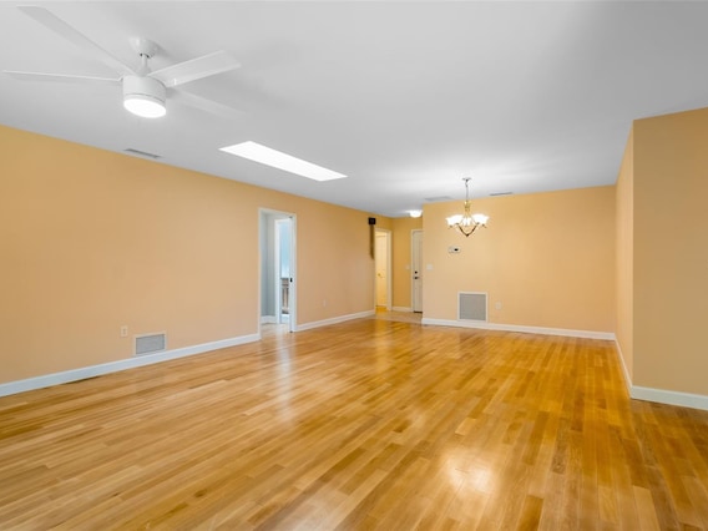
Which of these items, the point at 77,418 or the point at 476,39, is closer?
the point at 476,39

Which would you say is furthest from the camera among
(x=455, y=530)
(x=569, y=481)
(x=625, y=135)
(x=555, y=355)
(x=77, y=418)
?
(x=555, y=355)

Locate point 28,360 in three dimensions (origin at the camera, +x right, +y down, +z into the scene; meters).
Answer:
(-3.37, 0.99, 3.58)

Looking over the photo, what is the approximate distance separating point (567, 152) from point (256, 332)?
17.3 ft

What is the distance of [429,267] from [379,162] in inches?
140

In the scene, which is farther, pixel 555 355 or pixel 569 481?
pixel 555 355

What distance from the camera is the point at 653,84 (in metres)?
2.61

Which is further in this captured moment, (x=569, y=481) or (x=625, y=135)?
(x=625, y=135)

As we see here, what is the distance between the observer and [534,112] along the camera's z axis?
10.1ft

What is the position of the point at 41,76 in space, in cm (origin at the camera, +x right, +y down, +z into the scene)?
(-178, -108, 198)

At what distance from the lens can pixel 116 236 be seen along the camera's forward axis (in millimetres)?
4237

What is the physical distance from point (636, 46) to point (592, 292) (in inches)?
191

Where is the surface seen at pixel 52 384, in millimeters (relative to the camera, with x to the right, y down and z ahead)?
(-3239, 1281, 3731)

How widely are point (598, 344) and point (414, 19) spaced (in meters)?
5.73

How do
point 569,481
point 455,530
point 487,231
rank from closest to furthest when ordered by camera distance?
point 455,530 < point 569,481 < point 487,231

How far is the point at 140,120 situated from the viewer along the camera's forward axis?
3289mm

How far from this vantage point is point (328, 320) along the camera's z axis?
297 inches

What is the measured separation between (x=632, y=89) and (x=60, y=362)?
601cm

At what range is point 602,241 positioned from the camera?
5.91 meters

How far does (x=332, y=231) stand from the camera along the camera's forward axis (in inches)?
302

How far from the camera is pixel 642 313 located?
10.8 ft

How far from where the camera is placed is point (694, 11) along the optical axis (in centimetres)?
185

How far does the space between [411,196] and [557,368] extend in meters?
3.84
